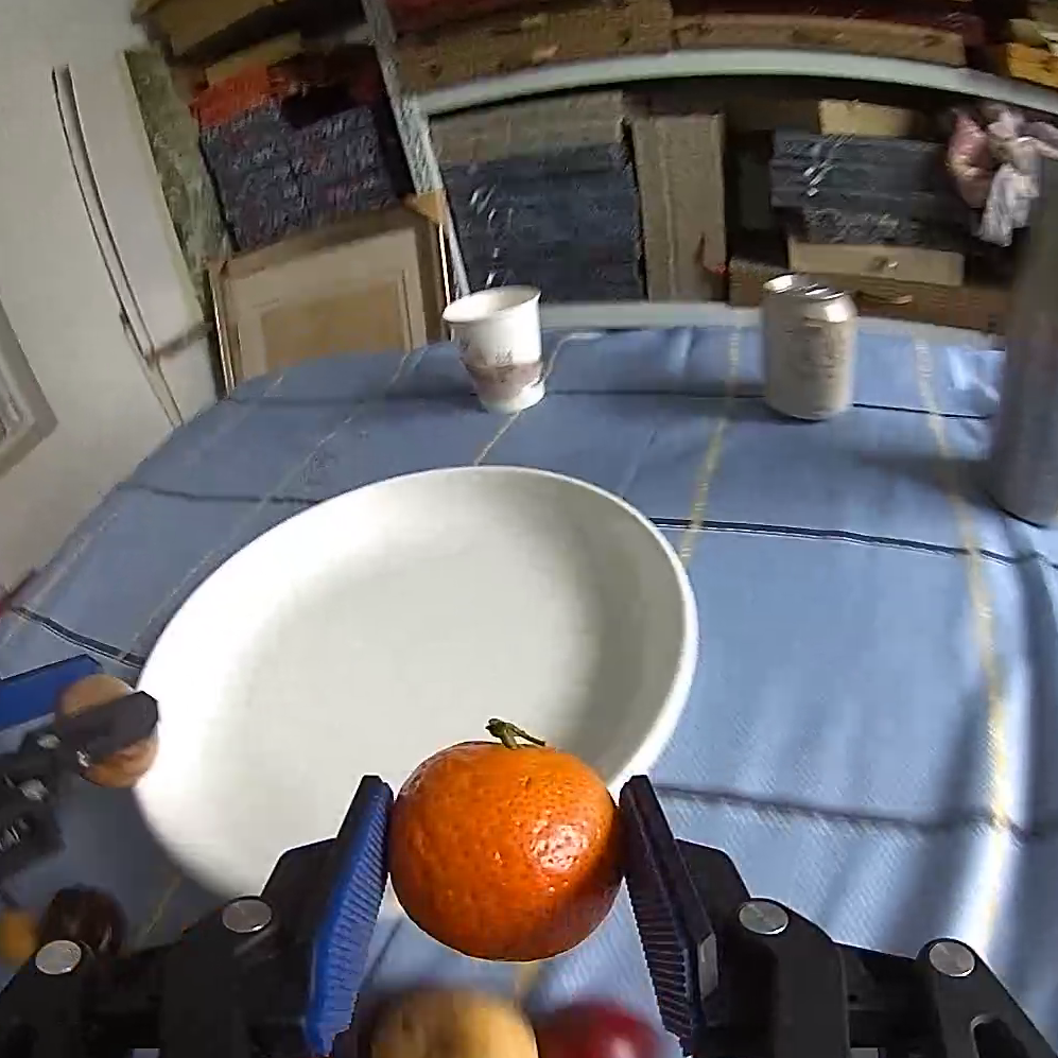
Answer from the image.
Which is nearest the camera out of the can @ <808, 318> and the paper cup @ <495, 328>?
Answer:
can
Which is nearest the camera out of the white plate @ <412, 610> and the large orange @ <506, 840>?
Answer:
large orange
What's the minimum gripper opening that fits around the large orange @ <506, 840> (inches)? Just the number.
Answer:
1.5
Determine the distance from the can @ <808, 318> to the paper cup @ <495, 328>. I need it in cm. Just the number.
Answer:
21.6
